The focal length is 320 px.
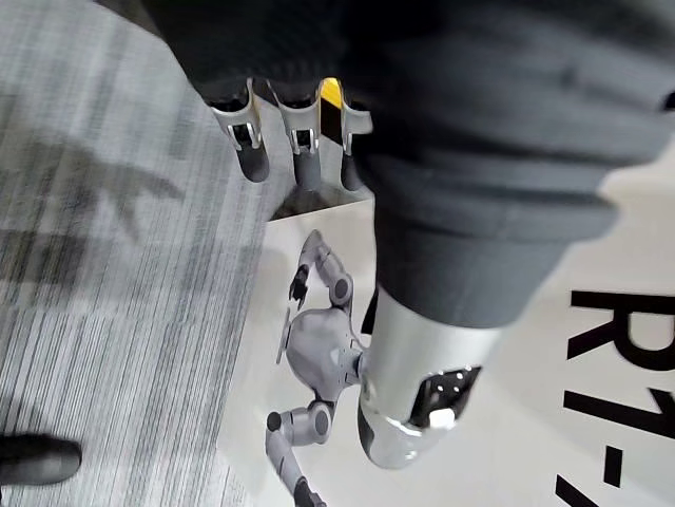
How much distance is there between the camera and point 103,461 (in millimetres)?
531

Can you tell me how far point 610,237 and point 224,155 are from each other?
63.2 centimetres

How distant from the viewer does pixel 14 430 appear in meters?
0.474

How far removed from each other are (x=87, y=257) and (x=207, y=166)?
0.254 meters

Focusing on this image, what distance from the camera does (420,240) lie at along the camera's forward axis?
0.067 m

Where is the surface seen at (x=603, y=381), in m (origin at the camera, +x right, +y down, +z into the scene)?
(0.152, 0.070, 0.187)

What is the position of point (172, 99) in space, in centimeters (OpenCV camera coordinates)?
(-31.9, -29.9, 59.3)

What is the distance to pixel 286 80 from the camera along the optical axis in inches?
3.02

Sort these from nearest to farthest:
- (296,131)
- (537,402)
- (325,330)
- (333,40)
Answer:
1. (333,40)
2. (296,131)
3. (537,402)
4. (325,330)

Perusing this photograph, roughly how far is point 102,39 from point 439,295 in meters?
0.745

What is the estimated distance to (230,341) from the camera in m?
0.635

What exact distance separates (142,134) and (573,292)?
663 millimetres

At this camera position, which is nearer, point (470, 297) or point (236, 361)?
point (470, 297)

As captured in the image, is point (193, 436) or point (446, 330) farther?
point (193, 436)

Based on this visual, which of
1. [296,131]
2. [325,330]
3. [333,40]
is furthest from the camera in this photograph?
[325,330]

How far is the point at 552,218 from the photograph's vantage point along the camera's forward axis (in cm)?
6.4

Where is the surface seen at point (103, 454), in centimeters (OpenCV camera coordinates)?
(-40.2, 32.1, 53.2)

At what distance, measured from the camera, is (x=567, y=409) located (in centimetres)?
19.6

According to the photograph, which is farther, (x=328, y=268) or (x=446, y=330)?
(x=328, y=268)

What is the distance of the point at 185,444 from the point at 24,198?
19.11 inches

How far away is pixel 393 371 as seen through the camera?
3.40 inches

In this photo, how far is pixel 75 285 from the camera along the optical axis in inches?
20.30

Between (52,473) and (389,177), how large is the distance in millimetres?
703
